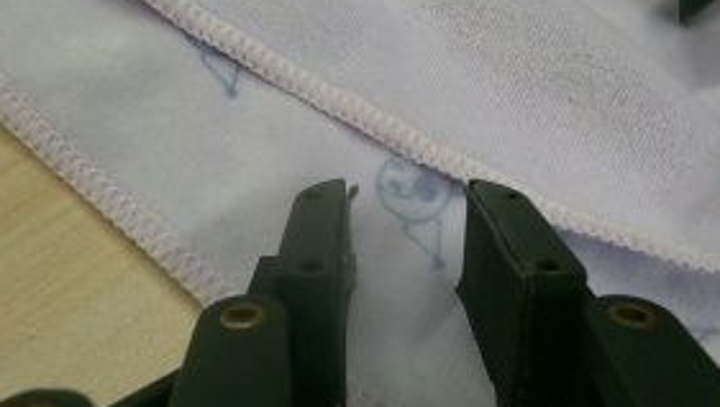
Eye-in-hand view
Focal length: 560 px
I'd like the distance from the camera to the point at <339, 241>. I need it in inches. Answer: 3.1 in
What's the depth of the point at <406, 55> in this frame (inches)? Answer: 5.0 in
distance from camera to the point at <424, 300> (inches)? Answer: 3.8 in
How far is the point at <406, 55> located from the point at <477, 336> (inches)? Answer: 2.7 in
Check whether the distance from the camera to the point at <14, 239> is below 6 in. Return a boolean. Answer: true
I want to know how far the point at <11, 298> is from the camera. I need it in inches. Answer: 3.8 in
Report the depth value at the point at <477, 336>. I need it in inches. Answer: 3.5 in
